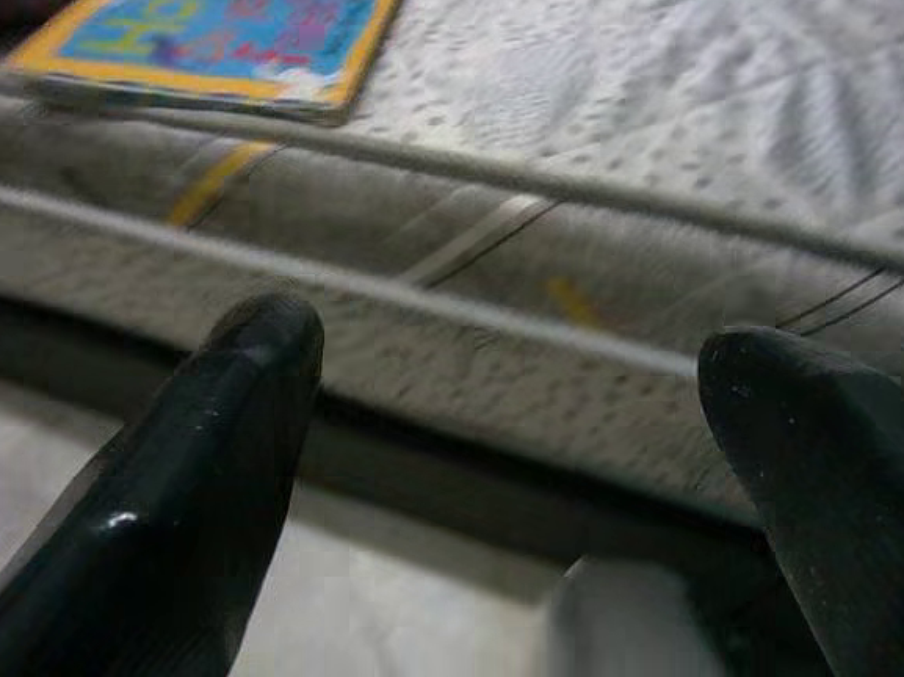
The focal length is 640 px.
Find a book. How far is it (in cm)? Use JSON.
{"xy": [209, 28], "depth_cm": 37.9}
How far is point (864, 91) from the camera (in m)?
0.332
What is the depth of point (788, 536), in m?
0.078
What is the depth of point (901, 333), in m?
0.261
